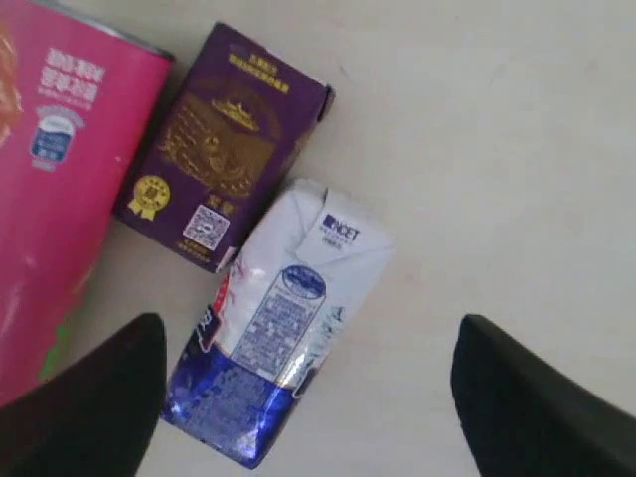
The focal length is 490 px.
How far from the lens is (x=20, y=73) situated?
15.6cm

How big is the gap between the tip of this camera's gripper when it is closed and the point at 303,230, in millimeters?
52

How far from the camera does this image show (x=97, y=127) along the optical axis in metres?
0.17

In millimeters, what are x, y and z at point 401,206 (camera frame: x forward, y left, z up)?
(212, -37, 6)

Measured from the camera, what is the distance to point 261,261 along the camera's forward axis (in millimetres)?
165

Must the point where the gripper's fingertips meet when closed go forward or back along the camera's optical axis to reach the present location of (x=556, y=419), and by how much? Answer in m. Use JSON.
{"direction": "back", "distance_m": 0.045}

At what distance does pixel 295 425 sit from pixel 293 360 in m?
0.08

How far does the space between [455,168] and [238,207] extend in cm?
9.3

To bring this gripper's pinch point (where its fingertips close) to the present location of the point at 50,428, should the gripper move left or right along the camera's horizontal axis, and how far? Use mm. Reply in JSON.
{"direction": "left", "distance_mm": 37}

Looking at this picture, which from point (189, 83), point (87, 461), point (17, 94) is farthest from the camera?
point (189, 83)

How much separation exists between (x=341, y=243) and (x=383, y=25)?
100 millimetres

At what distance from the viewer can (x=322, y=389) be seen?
0.747 ft

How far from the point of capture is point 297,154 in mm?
199

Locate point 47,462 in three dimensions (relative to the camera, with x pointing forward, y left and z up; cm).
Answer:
(6.7, 3.7, -3.3)

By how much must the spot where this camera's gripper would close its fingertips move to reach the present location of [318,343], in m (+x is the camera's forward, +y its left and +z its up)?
(0.048, -0.001, -0.011)

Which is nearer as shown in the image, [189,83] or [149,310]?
[189,83]

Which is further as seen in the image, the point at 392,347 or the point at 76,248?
the point at 392,347

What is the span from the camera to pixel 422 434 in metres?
0.23

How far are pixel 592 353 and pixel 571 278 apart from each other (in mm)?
34

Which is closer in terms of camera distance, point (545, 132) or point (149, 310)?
point (545, 132)

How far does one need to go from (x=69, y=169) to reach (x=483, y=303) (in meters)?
0.17

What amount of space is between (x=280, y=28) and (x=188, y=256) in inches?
4.07

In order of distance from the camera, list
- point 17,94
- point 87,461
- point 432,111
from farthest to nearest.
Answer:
point 432,111 > point 17,94 > point 87,461

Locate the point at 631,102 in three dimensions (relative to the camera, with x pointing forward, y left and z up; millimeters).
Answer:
(198, -126, 47)

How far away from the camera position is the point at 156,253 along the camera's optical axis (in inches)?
8.90

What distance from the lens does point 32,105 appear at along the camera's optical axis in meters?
0.16

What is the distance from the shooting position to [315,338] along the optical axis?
168 mm
